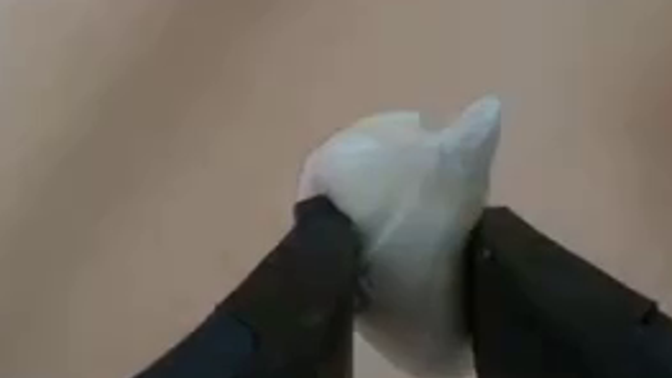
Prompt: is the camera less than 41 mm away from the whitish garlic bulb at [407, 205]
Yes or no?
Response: no

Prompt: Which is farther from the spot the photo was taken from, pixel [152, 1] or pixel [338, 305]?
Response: pixel [152, 1]

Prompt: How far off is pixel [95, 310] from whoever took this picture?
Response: 185 mm

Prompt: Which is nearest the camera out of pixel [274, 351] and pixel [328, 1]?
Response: pixel [274, 351]

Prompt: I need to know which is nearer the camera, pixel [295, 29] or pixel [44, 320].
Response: pixel [44, 320]

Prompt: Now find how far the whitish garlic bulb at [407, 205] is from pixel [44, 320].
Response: 114 mm

